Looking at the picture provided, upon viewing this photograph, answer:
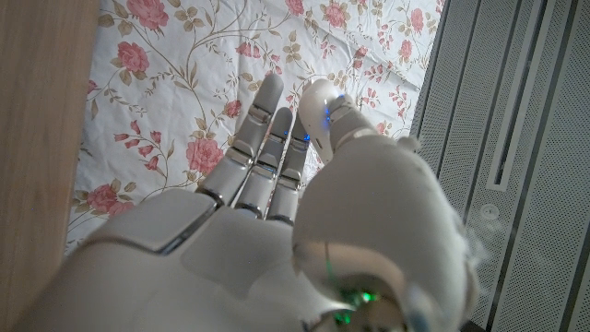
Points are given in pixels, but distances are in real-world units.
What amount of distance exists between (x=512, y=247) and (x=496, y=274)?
0.138 meters

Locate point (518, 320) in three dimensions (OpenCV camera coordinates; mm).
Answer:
(950, 591, 887)

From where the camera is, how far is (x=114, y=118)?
1.290 ft

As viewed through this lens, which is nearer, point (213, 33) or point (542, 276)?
point (213, 33)

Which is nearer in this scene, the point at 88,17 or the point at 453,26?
the point at 88,17

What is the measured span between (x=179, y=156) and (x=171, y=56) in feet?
0.615

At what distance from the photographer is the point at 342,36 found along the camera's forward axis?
0.556 m

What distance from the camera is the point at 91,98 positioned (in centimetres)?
37.4

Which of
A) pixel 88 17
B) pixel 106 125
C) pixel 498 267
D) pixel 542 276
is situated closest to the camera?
pixel 88 17

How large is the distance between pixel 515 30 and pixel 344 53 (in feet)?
3.668

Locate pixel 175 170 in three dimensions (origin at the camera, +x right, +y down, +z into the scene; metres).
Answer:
(-0.273, -0.005, 0.453)

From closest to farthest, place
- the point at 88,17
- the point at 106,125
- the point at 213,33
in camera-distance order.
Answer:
the point at 88,17
the point at 106,125
the point at 213,33

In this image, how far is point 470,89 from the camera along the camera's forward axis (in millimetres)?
1173

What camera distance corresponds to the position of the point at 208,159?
0.480 meters

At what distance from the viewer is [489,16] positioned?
114.1cm

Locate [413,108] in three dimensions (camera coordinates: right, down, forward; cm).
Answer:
(40.1, -20.9, 71.8)

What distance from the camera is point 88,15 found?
33.0 cm

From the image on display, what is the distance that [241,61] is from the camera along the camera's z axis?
0.471 meters

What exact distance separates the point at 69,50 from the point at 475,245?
1.546 m

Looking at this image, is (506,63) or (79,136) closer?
(79,136)

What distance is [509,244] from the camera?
0.948 m

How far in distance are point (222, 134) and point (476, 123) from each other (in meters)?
1.334

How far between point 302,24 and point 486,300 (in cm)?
136.2
